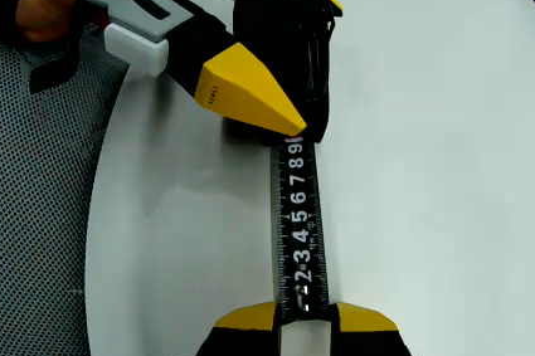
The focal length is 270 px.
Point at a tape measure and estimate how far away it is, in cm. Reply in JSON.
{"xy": [301, 283], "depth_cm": 11.2}
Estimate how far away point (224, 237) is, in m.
0.14
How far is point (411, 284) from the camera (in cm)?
12.7
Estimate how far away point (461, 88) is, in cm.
17.3
